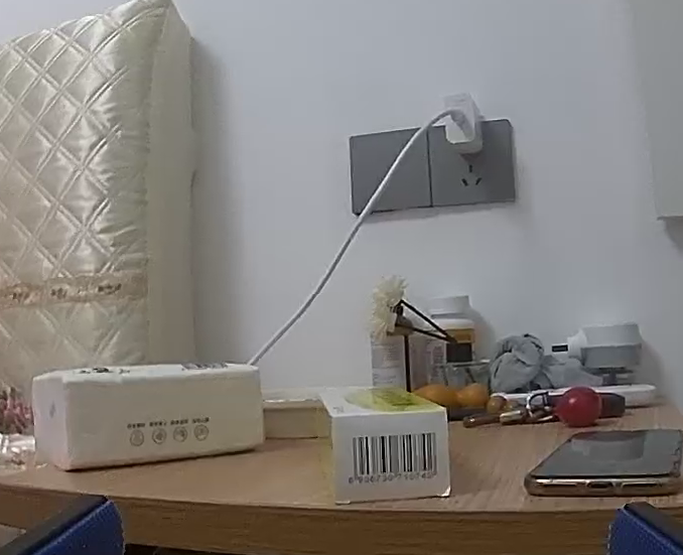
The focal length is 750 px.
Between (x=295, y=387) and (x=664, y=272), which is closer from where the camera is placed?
(x=664, y=272)

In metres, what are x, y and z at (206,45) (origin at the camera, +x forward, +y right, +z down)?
(0.860, -0.161, -0.276)

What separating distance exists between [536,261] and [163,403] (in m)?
0.419

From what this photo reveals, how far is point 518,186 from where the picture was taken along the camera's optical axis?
73.2 cm

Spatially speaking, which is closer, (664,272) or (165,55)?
(664,272)

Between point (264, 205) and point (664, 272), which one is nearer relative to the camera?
point (664, 272)

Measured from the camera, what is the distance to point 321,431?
0.529 meters

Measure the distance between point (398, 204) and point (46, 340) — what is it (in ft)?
1.285

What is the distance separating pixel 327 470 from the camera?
38.9 cm

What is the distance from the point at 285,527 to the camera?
316 mm

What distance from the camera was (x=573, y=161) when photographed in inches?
28.14

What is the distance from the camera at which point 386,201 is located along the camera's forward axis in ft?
2.544

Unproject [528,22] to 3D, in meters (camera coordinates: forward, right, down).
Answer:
(0.736, 0.191, -0.266)

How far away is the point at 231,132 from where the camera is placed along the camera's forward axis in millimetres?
842

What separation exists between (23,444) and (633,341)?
0.569 m

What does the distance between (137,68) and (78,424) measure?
0.491 m

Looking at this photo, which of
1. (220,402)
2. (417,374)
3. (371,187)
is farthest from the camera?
(371,187)

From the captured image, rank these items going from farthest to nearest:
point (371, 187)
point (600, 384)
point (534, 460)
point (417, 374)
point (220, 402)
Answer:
point (371, 187) → point (417, 374) → point (600, 384) → point (220, 402) → point (534, 460)

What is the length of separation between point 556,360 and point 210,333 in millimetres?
383

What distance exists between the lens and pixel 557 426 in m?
0.513

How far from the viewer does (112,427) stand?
0.422 metres

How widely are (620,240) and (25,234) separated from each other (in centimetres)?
61.4

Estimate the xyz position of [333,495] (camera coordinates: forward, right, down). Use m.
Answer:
(0.336, -0.004, 0.099)
